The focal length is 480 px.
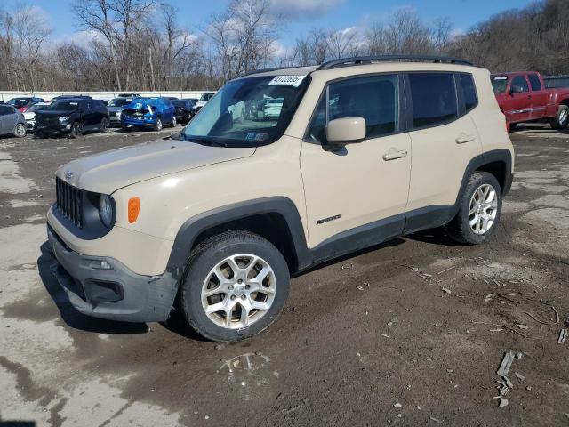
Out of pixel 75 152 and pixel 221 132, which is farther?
pixel 75 152

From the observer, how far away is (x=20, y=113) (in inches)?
870

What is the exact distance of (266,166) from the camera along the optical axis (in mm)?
3330

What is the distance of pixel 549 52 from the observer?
65438 millimetres

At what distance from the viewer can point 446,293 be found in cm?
412

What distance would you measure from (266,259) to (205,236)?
46cm

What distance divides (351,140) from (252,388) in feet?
5.98

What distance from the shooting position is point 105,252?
2973 millimetres

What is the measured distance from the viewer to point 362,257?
5012mm

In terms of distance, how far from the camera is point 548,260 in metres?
4.79

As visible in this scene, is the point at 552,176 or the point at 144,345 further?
the point at 552,176

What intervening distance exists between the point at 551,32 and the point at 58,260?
267 ft

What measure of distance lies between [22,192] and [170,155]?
7.12 m

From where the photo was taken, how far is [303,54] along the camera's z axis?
3297cm

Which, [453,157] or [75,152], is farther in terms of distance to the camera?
[75,152]

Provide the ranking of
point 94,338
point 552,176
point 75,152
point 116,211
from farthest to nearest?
point 75,152
point 552,176
point 94,338
point 116,211

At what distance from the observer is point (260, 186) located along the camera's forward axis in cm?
329

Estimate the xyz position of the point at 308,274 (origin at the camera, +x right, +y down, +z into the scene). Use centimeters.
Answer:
(23, 59, 464)

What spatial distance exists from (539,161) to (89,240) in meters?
10.8

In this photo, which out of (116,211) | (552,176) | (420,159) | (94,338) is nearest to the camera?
(116,211)

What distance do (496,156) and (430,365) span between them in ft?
9.24

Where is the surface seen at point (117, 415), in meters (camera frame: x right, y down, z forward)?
(-0.95, 1.15, 2.71)

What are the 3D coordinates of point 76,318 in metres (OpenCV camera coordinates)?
(-1.71, 0.86, 3.92)
